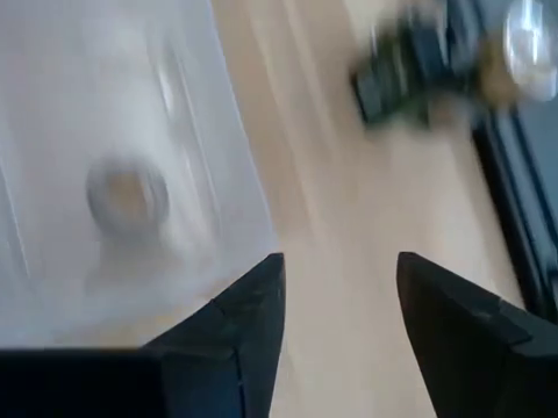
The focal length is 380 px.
Pixel column 155, row 66 closer than pixel column 258, row 376?
Answer:
no
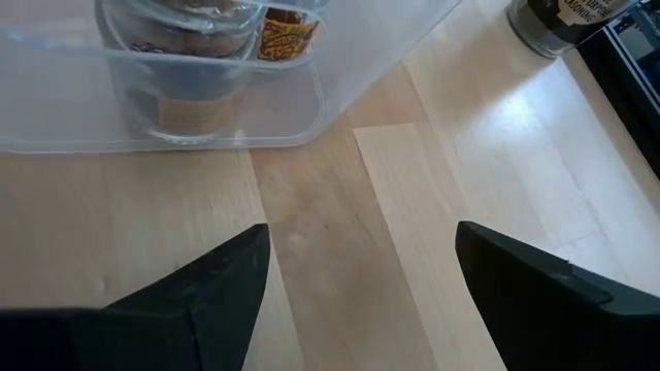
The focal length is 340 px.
Pixel column 465, row 308 closer than pixel column 566, row 237?
Answer:
yes
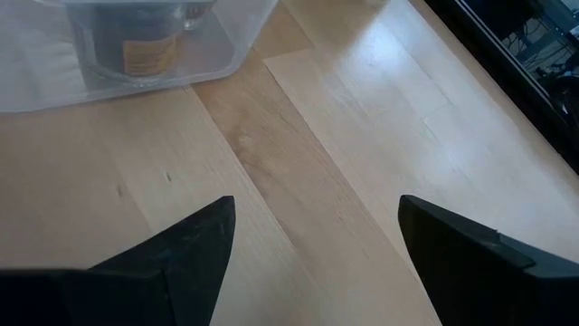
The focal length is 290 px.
Pixel column 516, row 207 closer than pixel column 34, row 55?
Answer:
no
